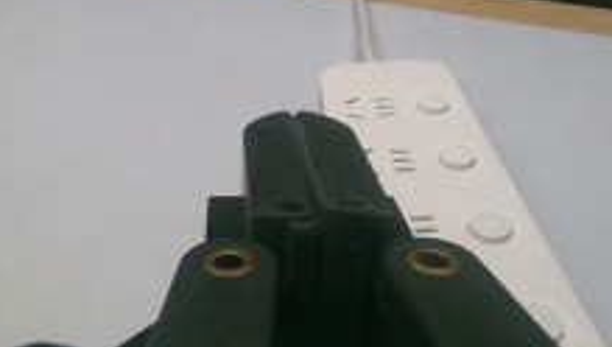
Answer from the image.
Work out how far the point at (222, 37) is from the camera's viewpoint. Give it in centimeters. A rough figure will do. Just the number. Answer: 43
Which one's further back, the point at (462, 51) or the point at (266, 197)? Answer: point at (462, 51)
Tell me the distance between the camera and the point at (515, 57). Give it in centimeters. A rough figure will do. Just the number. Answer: 40
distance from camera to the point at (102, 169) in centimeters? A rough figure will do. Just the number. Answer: 30
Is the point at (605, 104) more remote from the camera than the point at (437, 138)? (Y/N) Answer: Y
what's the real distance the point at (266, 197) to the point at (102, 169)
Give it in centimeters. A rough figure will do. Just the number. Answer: 24
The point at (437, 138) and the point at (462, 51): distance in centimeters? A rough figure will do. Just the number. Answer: 15
